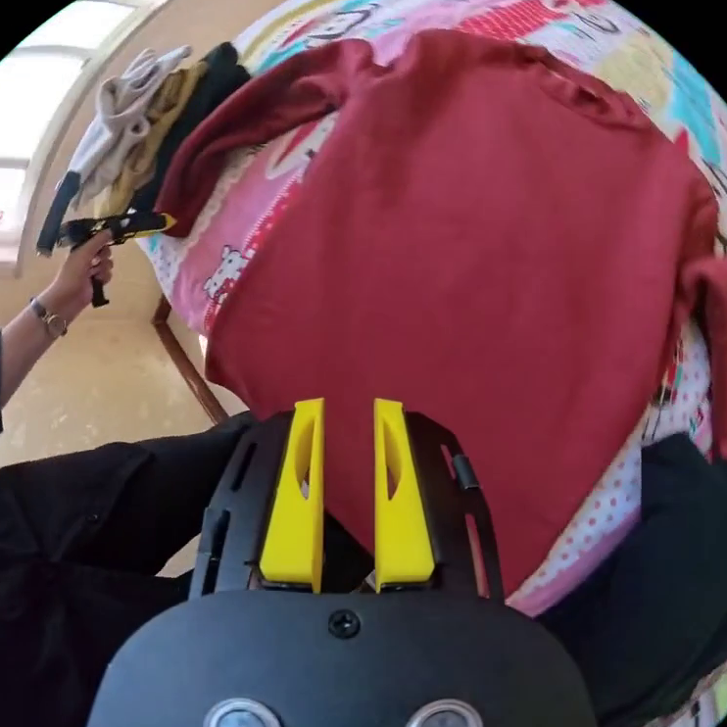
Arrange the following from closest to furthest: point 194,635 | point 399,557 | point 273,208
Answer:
point 194,635, point 399,557, point 273,208

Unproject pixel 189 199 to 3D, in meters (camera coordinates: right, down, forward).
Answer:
(-0.228, -0.236, 0.298)

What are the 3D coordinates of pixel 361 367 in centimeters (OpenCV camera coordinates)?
(-0.2, 0.3, 22.3)

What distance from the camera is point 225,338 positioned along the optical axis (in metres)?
0.28

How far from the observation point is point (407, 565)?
54 millimetres

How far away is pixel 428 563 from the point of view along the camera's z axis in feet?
0.18

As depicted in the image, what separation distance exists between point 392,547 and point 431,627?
0.02m

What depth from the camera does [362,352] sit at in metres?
0.22

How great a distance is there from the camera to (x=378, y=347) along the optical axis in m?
0.22

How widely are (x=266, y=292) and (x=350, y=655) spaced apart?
0.898 ft

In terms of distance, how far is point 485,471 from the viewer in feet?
0.63

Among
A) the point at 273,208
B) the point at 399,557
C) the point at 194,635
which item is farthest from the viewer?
the point at 273,208

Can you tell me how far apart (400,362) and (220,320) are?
0.20 meters

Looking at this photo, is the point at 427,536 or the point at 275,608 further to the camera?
the point at 427,536

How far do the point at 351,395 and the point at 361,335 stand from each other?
0.163ft

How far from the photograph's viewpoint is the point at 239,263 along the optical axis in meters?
0.27

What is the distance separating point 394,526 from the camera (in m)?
0.06

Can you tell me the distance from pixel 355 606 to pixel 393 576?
16 mm

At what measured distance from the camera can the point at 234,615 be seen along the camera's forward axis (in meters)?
0.04

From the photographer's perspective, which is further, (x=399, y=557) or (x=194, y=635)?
(x=399, y=557)

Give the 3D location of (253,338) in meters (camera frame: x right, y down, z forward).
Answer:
(-0.109, -0.027, 0.260)

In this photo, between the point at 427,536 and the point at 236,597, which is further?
the point at 427,536

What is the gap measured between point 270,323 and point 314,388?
7.7cm
